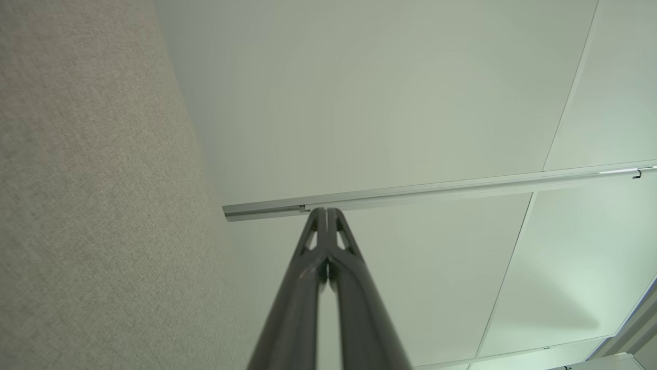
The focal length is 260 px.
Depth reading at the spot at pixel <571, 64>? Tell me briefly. Around 65.8 centimeters.
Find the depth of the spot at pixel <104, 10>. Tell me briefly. That's 22.3 centimeters.
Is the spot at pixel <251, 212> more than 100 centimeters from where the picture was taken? nope
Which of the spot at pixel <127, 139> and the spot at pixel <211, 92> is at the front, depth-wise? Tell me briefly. It looks like the spot at pixel <127, 139> is nearer.
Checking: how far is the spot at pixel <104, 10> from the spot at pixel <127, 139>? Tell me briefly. Just about 11.5 centimeters.
